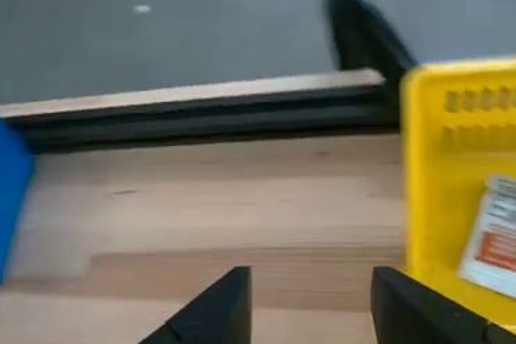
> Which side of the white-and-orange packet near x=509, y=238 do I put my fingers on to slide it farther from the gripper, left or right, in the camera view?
Left.
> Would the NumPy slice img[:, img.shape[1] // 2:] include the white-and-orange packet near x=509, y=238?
Yes.
